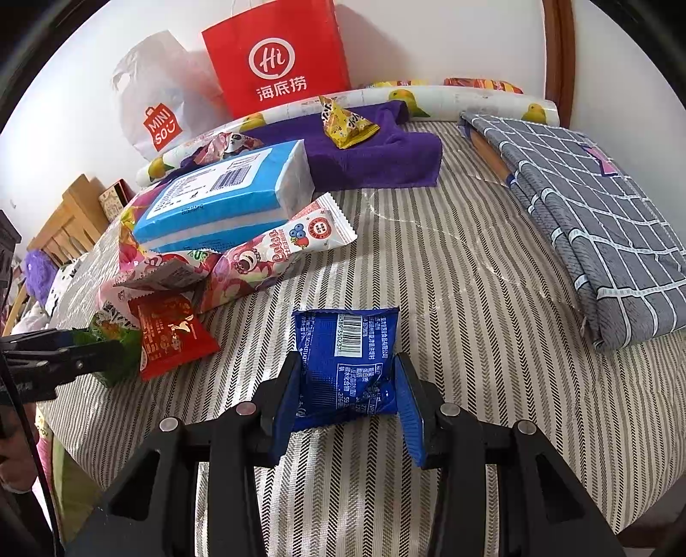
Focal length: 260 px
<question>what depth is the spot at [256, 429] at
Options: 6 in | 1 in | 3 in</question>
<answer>3 in</answer>
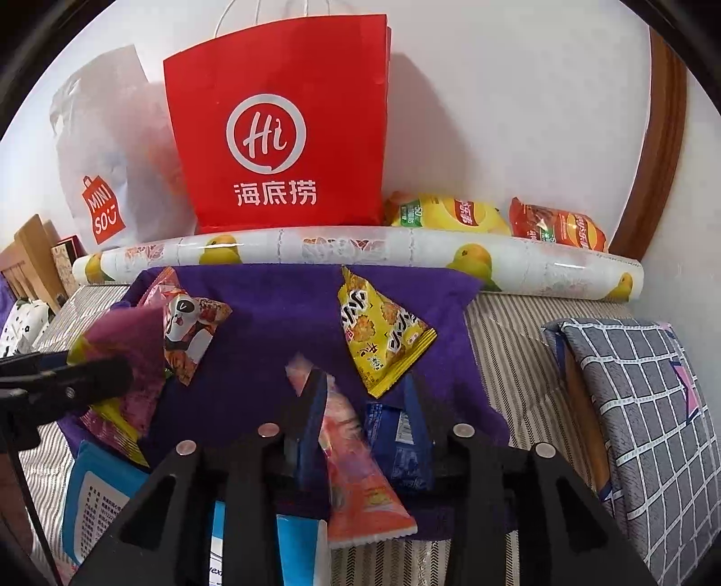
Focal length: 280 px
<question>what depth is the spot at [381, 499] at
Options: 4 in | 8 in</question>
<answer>4 in</answer>
